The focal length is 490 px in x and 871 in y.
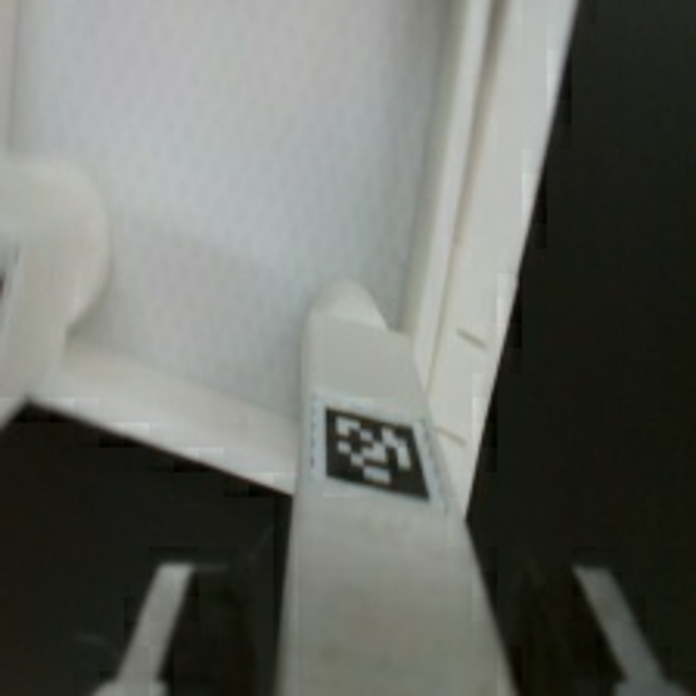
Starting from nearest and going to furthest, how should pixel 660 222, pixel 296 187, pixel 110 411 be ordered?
pixel 110 411
pixel 296 187
pixel 660 222

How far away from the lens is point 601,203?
0.642ft

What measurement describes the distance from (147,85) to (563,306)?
16.4cm

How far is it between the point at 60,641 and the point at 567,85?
0.233 metres

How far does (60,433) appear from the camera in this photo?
0.185m

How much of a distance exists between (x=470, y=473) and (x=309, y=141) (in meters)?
0.089

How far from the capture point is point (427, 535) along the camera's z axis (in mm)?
83

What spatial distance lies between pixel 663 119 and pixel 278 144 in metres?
0.151

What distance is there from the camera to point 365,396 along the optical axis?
107 millimetres

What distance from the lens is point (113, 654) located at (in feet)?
0.655

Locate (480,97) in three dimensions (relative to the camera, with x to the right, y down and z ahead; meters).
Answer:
(0.041, -0.044, 0.158)

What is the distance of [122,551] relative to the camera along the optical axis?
7.64 inches

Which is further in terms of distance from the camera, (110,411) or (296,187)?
(296,187)

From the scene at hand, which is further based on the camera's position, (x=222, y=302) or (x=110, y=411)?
(x=222, y=302)

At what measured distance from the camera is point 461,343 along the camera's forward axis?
168 mm

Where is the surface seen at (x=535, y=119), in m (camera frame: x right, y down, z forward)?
(0.059, -0.041, 0.159)

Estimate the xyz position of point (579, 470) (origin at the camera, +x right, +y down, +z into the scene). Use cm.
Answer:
(9.7, 3.1, 21.1)

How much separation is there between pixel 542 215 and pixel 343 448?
5.16 inches

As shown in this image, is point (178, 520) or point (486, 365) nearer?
point (486, 365)

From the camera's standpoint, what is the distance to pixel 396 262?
187 mm

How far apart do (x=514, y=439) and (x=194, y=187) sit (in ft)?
0.454

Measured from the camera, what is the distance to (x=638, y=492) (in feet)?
0.707

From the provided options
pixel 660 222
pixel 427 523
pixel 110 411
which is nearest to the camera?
pixel 427 523
